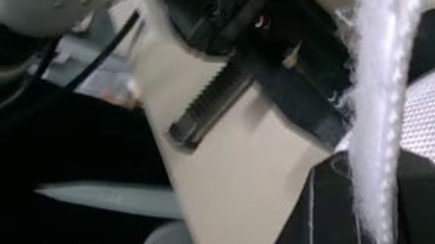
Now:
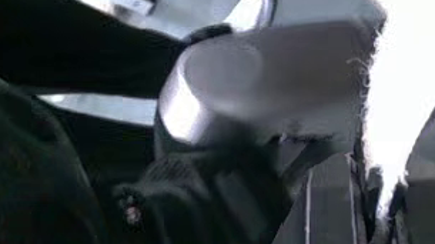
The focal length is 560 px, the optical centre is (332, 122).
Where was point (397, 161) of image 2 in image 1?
moved
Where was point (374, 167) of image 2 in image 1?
moved
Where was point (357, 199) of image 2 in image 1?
on the gripper
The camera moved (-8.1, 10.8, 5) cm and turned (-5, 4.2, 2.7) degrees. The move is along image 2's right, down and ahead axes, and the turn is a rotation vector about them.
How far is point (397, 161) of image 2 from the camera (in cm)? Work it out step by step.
In image 1: it moved, so can't triangulate
Depth by eye ~ 8.4 cm
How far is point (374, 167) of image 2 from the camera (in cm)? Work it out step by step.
In image 1: it moved, so can't triangulate
Depth by eye ~ 8.5 cm
